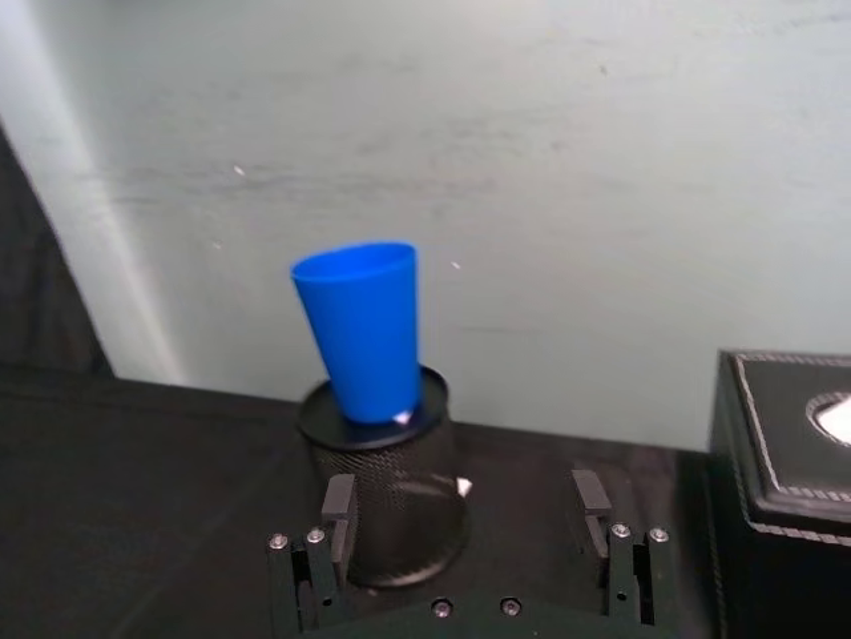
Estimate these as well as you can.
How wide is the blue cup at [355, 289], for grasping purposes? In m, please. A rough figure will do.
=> 0.05
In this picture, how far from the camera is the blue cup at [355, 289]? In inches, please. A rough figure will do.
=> 9
